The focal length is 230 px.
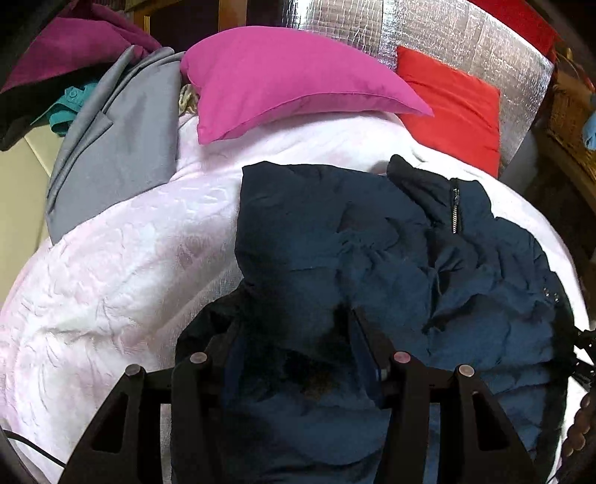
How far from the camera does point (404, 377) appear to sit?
6.2cm

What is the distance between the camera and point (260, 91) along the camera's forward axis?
0.210 m

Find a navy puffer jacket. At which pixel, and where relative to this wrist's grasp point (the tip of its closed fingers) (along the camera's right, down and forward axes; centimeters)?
(391, 253), offset (7.3, -3.6, 3.7)

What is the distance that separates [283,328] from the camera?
0.128m

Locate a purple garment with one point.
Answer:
[75, 40]

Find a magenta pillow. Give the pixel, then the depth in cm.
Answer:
[291, 82], 21.5 cm

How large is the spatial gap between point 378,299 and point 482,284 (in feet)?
0.326

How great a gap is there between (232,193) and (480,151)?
27.13 inches

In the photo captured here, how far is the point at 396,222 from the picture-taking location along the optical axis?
213 mm

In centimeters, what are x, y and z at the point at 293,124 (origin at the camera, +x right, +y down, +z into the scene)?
(-0.7, -20.9, 32.4)

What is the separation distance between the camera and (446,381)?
61mm

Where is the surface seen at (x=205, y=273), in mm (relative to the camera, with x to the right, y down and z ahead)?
(-83, 17, 193)

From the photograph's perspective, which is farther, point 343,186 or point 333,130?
point 333,130

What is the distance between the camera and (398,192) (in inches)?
10.21

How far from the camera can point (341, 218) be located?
0.624 ft

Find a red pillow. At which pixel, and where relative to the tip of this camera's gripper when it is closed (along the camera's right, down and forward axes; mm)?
[454,108], offset (461, -468, 320)

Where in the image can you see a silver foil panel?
(465, 33)

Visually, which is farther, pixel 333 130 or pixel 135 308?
pixel 333 130

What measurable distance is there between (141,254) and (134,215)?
0.266 feet

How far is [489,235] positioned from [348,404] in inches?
10.98

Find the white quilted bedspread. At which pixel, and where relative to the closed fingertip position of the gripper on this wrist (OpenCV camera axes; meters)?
(123, 268), offset (-0.189, -0.020, 0.065)

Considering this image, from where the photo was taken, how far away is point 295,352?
0.432 feet

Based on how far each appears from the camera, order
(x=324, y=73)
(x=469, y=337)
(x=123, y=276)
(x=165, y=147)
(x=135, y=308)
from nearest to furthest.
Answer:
(x=469, y=337)
(x=135, y=308)
(x=123, y=276)
(x=324, y=73)
(x=165, y=147)
